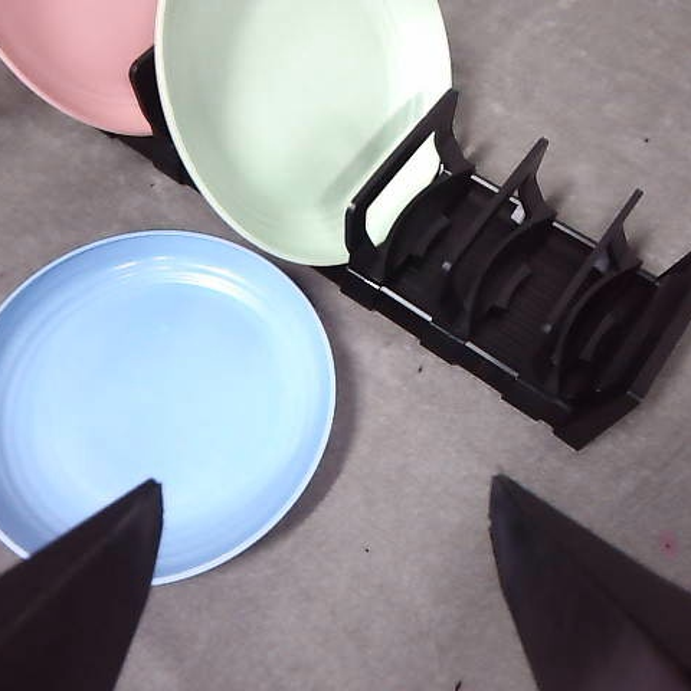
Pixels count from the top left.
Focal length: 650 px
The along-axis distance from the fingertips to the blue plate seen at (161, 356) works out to 24.2 centimetres.
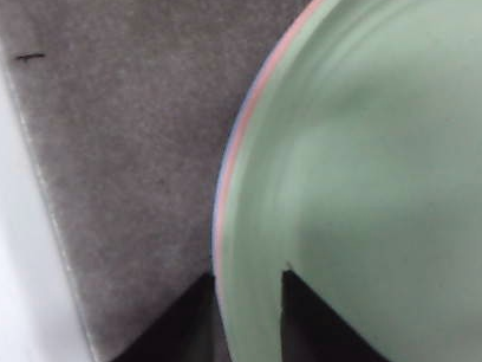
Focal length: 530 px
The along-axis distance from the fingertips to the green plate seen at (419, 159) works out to 5.1 centimetres.
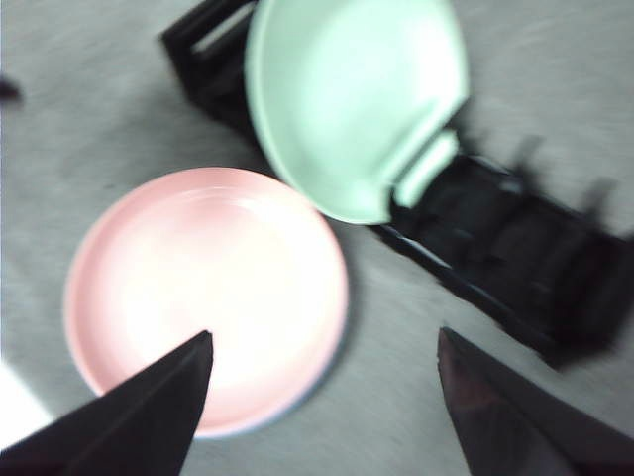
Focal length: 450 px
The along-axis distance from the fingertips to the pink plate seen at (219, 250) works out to 23.2 centimetres.
